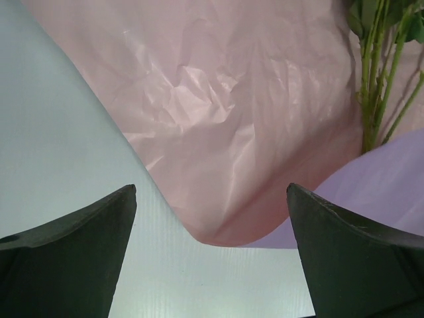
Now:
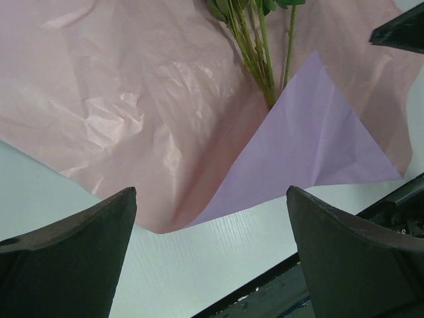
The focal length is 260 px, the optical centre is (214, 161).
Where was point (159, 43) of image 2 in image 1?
[279, 34]
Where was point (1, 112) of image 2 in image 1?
[96, 46]
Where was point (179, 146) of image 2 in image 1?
[255, 154]
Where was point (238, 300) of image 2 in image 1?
out of view
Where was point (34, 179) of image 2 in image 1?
[95, 130]
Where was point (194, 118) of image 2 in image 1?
[282, 130]
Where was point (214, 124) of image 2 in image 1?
[300, 144]
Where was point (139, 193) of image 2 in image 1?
[194, 188]
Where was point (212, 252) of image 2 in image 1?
[241, 281]
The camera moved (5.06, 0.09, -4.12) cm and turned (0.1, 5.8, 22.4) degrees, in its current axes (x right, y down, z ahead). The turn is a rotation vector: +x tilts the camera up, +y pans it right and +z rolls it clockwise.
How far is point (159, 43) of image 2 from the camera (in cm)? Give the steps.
In image 1: (279, 34)
Lens distortion: small
Corrected for the turn = (279, 34) rotated by (-0.1, -5.8, -22.4) degrees = (200, 26)
Disparity in x = 200 − 159 = 41 px
Pixels from centre = 200 − 214 = -14 px
Depth = (focal length × move right − pixels from centre × move ahead) / disparity = (260 × 5.06 − (-14) × (-4.12)) / 41 = (1315.6 − 57.68) / 41 = 1257.92 / 41 = 30.7 cm
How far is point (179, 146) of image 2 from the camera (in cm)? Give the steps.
In image 1: (255, 154)
Lens distortion: small
Corrected for the turn = (255, 154) rotated by (-0.1, -5.8, -22.4) degrees = (223, 145)
Disparity in x = 223 − 179 = 44 px
Pixels from centre = 223 − 214 = 9 px
Depth = (focal length × move right − pixels from centre × move ahead) / disparity = (260 × 5.06 − 9 × (-4.12)) / 44 = (1315.6 − (-37.08)) / 44 = 1352.68 / 44 = 30.7 cm
